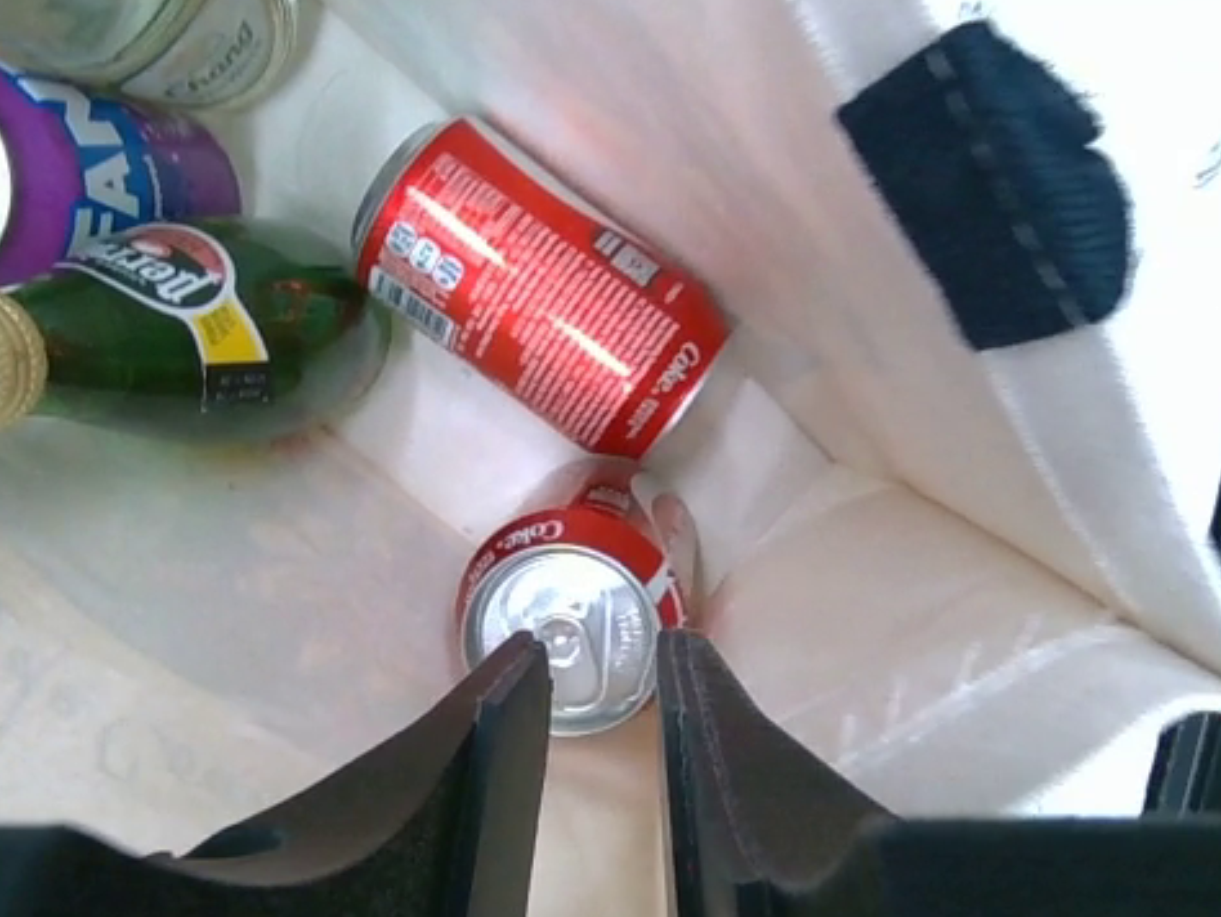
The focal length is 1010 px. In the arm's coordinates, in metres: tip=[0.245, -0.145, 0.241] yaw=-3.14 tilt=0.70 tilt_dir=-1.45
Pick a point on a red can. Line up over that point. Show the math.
Red can: pixel (593, 573)
Spot straight below the gripper: (685, 469)
Offset right in the image: about -0.018 m
Offset up in the image: about -0.014 m
Image right, in the arm's axes = (cos(yaw), sin(yaw)) = (cos(-3.14), sin(-3.14)) = (-1.000, -0.002)
Image up, in the arm's axes = (-sin(yaw), cos(yaw)) = (0.002, -1.000)
Move = offset right * image right + offset up * image up = -0.018 * (-1.000, -0.002) + (-0.014) * (0.002, -1.000) = (0.018, 0.014) m
Goal = tip + move = (0.245, -0.145) + (0.018, 0.014) = (0.263, -0.131) m
Distance to move = sqrt(0.018^2 + 0.014^2) = 0.023 m
Lined up already (within 0.02 m)? 0.023 >= 0.02, so no
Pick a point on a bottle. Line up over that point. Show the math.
Bottle: pixel (220, 328)
Spot straight below the gripper: (685, 469)
Offset right in the image: about -0.111 m
Offset up in the image: about 0.048 m
Image right, in the arm's axes = (cos(yaw), sin(yaw)) = (cos(-3.14), sin(-3.14)) = (-1.000, -0.002)
Image up, in the arm's axes = (-sin(yaw), cos(yaw)) = (0.002, -1.000)
Move = offset right * image right + offset up * image up = -0.111 * (-1.000, -0.002) + 0.048 * (0.002, -1.000) = (0.111, -0.048) m
Goal = tip + move = (0.245, -0.145) + (0.111, -0.048) = (0.356, -0.193) m
Distance to move = sqrt(0.111^2 + (-0.048)^2) = 0.121 m
Lined up already (within 0.02 m)? 0.121 >= 0.02, so no
